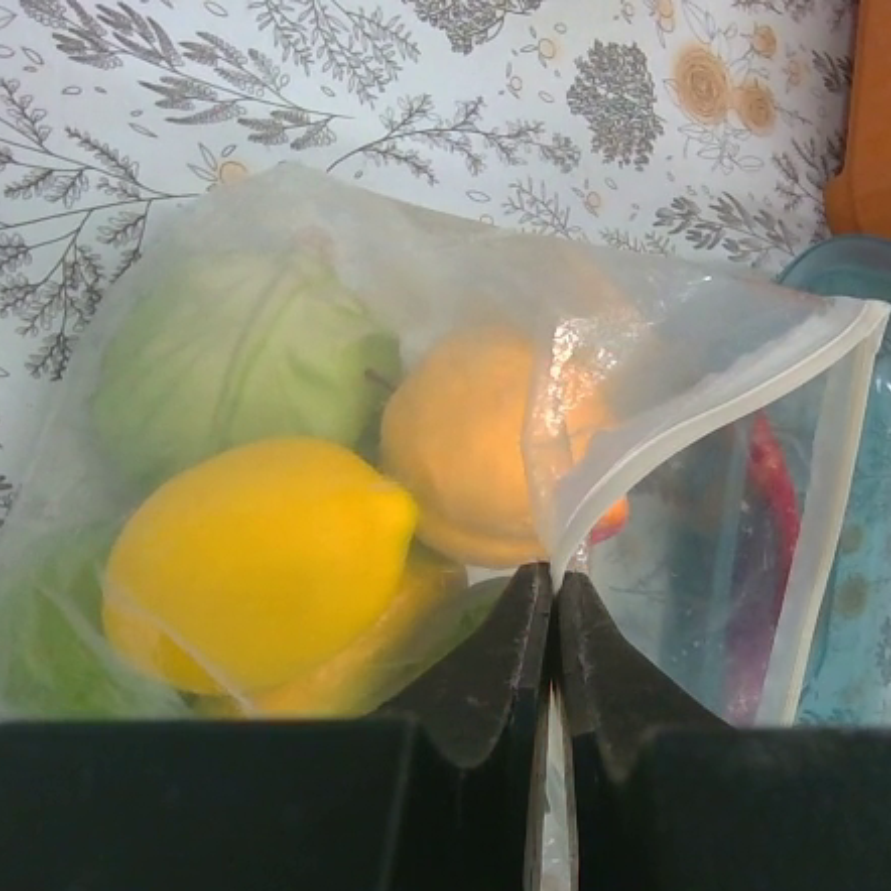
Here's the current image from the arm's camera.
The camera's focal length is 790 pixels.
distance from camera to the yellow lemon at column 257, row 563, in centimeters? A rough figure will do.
21

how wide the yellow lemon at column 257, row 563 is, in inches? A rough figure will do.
3

